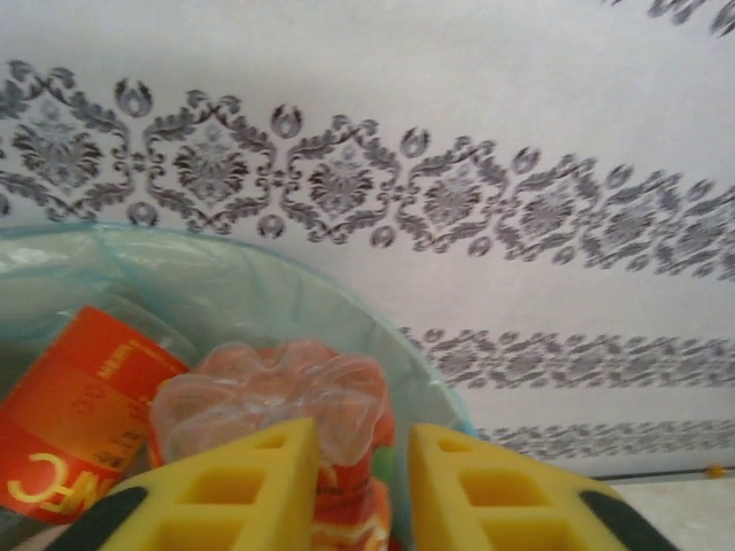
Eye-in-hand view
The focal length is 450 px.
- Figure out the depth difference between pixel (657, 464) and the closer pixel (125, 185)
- about 14.3 in
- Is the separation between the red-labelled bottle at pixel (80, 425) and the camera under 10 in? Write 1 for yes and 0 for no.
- 1
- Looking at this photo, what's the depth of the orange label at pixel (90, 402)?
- about 6.7 in
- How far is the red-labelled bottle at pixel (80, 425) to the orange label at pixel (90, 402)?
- about 0.3 in
